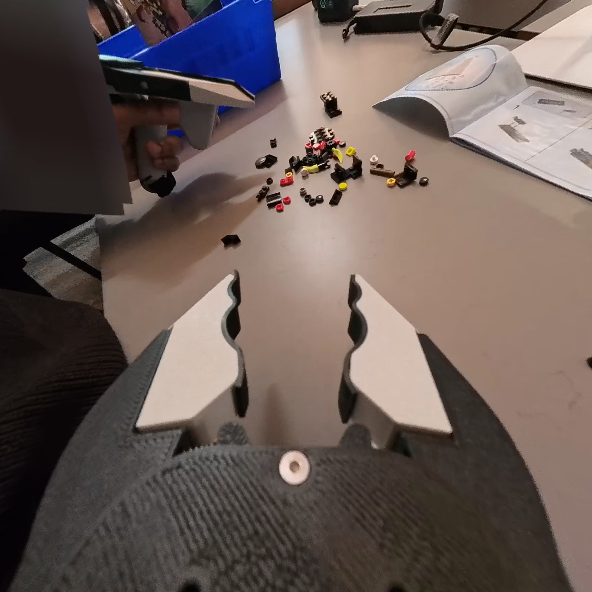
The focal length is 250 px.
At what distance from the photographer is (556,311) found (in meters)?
0.15

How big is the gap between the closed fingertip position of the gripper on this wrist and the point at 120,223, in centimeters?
30.1

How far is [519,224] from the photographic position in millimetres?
189

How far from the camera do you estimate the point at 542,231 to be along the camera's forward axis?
0.597 ft

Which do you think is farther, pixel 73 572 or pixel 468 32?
pixel 468 32

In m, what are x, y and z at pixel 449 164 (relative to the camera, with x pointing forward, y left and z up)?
(0.237, -0.146, 0.125)

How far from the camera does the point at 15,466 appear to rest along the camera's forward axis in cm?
13.8

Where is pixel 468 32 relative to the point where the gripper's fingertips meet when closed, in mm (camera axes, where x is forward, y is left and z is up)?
(194, -241, 354)

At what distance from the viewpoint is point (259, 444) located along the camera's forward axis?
0.16m

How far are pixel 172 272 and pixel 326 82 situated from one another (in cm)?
36.9

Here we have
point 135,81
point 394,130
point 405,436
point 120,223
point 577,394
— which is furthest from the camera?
point 120,223

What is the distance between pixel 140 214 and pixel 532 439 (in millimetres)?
423

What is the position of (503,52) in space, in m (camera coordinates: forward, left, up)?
(0.254, -0.212, 0.249)

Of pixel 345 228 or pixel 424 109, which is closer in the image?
pixel 345 228

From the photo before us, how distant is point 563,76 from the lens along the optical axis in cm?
25.1

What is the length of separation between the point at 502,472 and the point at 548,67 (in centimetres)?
41.7

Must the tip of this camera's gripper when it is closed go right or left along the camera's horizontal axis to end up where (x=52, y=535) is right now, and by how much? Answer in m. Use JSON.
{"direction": "left", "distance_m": 0.043}

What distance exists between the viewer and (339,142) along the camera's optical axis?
0.29 m

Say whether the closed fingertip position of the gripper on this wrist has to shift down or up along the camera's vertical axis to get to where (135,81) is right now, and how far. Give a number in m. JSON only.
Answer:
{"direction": "up", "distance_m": 0.168}

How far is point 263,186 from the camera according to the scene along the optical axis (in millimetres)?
282

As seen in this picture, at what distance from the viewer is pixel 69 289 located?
1.42 meters

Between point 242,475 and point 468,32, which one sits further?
point 468,32

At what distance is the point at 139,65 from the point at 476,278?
349mm

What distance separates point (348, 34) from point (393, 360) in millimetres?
618

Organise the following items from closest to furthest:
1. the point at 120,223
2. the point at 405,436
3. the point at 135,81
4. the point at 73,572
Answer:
the point at 73,572 < the point at 405,436 < the point at 135,81 < the point at 120,223

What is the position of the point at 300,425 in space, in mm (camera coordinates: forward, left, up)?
(159, -3, -83)

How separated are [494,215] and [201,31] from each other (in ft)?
1.39
